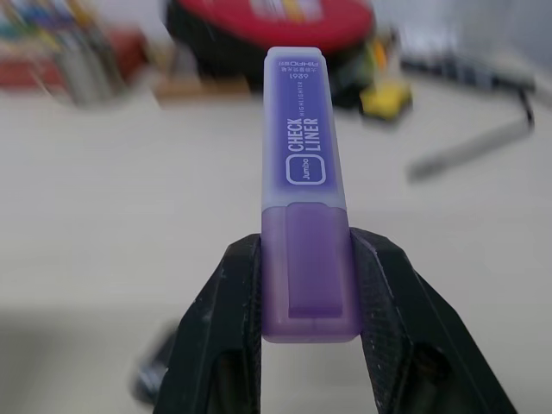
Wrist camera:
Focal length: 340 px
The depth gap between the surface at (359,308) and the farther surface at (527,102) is 28.0 cm.
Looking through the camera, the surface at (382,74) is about 43.6 cm away.
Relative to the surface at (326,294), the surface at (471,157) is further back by 20.8 cm.
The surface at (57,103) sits 43.5 cm from the camera.
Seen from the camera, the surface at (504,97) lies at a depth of 37.4 cm.
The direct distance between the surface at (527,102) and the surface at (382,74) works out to 16.3 cm.
